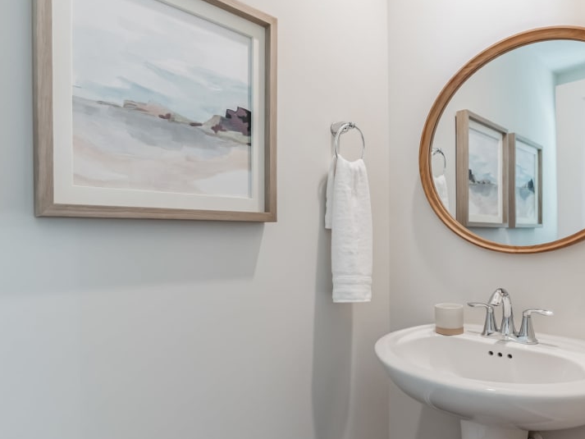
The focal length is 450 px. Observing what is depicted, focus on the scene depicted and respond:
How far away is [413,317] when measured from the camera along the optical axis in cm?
163

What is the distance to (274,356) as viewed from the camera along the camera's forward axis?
131 centimetres

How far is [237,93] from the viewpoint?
47.8 inches

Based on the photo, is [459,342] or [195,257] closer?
[195,257]

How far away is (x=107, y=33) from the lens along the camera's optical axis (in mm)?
984

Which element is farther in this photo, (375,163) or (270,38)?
(375,163)

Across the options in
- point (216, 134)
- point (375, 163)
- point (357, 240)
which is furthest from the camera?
point (375, 163)

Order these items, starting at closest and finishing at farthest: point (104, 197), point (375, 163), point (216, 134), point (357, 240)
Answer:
1. point (104, 197)
2. point (216, 134)
3. point (357, 240)
4. point (375, 163)

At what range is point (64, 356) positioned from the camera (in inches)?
36.4

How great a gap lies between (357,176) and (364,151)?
0.21 metres

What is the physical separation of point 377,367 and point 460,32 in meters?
1.21

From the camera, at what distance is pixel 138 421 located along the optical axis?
1.02m

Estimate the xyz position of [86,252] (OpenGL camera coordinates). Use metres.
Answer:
(-0.43, -0.07, -0.96)

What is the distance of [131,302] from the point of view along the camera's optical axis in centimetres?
102

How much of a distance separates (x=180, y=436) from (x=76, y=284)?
45cm

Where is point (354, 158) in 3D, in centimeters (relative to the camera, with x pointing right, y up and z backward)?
(22, 21, -158)

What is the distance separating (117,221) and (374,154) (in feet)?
3.19

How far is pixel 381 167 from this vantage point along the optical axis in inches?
66.2

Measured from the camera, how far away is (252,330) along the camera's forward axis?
1252mm

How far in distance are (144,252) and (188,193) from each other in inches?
6.8

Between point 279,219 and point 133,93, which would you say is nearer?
point 133,93

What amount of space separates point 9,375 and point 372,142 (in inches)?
50.2

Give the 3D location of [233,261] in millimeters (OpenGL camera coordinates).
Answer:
(-157, -112, -1214)
